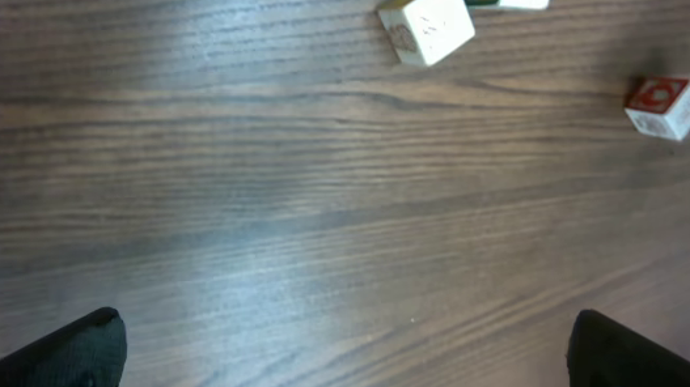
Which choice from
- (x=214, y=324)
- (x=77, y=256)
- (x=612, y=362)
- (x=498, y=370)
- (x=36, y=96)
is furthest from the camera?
(x=498, y=370)

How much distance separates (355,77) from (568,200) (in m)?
0.196

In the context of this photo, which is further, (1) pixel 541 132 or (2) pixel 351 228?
(1) pixel 541 132

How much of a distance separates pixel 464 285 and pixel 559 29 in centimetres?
17.8

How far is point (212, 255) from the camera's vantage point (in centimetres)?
22.5

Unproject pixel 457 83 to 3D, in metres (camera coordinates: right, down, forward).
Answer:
(0.065, -0.064, 0.245)

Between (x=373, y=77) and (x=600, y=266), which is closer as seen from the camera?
(x=373, y=77)

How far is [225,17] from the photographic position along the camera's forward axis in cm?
18.8

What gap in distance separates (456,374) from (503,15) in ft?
0.854

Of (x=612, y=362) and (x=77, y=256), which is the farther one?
(x=77, y=256)

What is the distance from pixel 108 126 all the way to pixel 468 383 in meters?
0.315

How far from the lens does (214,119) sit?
0.201 m

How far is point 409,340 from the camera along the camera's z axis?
30.1 centimetres

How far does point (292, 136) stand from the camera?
0.219 metres

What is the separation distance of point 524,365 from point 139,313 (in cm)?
30.6

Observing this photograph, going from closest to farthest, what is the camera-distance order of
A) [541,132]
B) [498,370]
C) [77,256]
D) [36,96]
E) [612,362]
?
[612,362] < [36,96] < [77,256] < [541,132] < [498,370]

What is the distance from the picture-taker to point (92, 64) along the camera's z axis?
175 mm

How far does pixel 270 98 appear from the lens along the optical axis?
0.681 ft

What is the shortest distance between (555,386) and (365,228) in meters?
0.275

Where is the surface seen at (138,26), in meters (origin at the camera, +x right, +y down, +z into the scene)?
(-0.088, -0.071, 0.177)

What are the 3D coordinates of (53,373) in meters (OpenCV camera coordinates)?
(-0.049, 0.030, 0.071)

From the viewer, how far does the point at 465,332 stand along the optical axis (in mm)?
321

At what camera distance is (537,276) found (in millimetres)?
330
